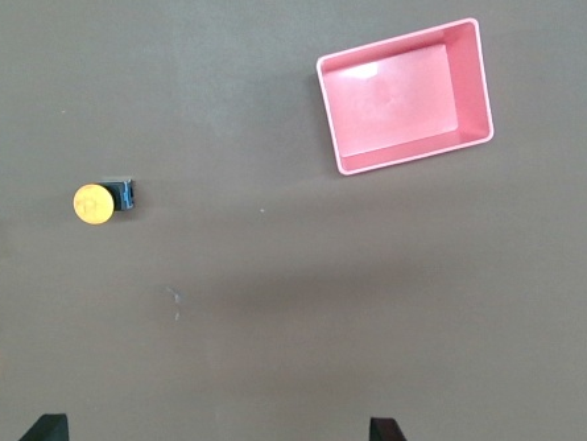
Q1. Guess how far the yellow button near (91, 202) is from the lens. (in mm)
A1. 492 millimeters.

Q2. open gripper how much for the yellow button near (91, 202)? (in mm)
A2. 39 millimeters.

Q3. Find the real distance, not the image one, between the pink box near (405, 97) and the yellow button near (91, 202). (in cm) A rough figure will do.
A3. 33 centimeters.

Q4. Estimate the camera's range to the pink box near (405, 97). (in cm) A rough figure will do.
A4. 52 centimeters.

